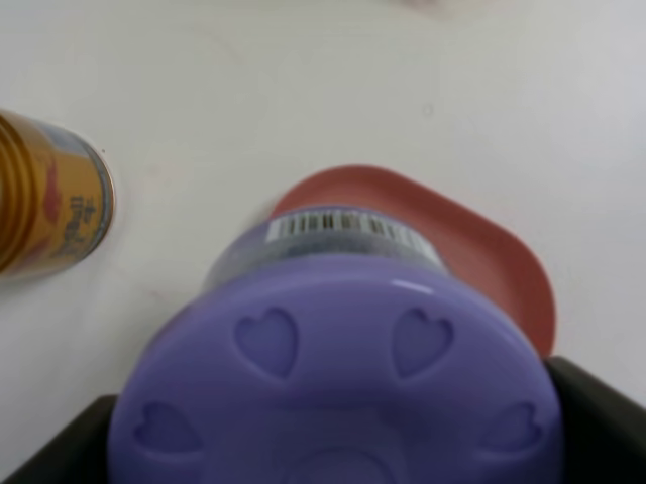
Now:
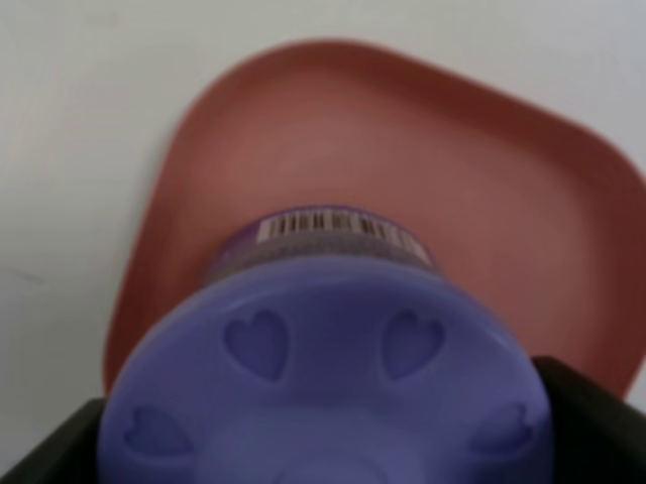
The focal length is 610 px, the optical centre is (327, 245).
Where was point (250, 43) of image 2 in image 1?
[314, 160]
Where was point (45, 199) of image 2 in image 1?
[168, 239]
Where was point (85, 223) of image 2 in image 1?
[190, 257]
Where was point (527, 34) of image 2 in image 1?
[475, 175]
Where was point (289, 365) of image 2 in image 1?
moved
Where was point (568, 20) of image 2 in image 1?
[499, 170]
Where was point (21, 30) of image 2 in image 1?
[175, 136]
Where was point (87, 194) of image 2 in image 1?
[195, 239]
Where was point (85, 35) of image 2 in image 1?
[214, 144]
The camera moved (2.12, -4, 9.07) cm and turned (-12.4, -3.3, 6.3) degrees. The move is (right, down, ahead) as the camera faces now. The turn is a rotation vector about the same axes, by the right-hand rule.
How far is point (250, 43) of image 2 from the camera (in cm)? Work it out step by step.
Same point in image 1: (314, 160)
Lens distortion: small
Without the rotation = (314, 160) rotated by (12.4, 3.3, -6.3) degrees = (332, 19)
Parallax in x = 332 - 250 = 82 px
Pixels from centre = 332 - 327 = 5 px
Depth = (focal length * move right - pixels from centre * move ahead) / parallax = (610 * 2.12 - 5 * 9.07) / 82 = (1293.2 - 45.35) / 82 = 1247.85 / 82 = 15.2 cm
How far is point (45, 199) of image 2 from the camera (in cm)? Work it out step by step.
Same point in image 1: (168, 239)
Lens distortion: small
Without the rotation = (168, 239) rotated by (12.4, 3.3, -6.3) degrees = (195, 122)
Parallax in x = 195 - 45 = 150 px
Pixels from centre = 195 - 327 = -132 px
Depth = (focal length * move right - pixels from centre * move ahead) / parallax = (610 * 2.12 - (-132) * 9.07) / 150 = (1293.2 - (-1197.24)) / 150 = 2490.44 / 150 = 16.6 cm
